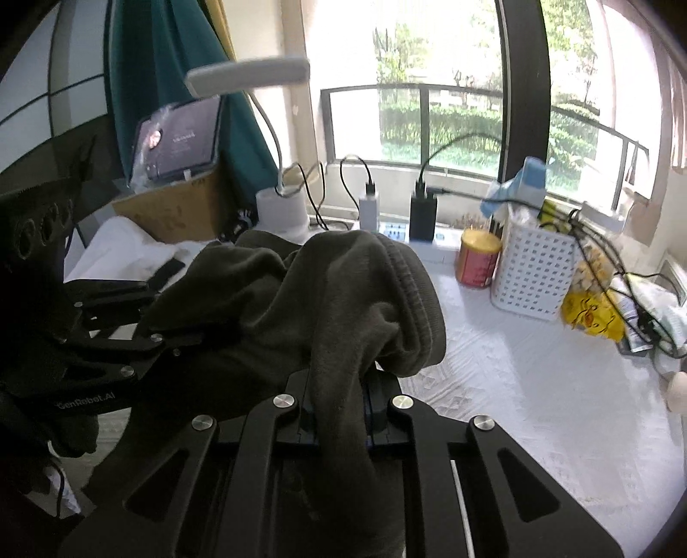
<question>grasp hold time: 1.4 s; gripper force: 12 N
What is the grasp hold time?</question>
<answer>1.4 s</answer>
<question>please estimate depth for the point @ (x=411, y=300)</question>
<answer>roughly 102 millimetres</answer>
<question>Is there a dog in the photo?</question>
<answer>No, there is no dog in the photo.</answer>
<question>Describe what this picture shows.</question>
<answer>Black gripper jaws hold a dark piece of fabric over a white-covered surface by a bright window, with a lamp, plugged-in chargers, a tin and a basket behind it.</answer>
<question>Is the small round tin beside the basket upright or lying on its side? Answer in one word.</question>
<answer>Upright</answer>
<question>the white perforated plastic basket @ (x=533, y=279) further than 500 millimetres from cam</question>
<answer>no</answer>
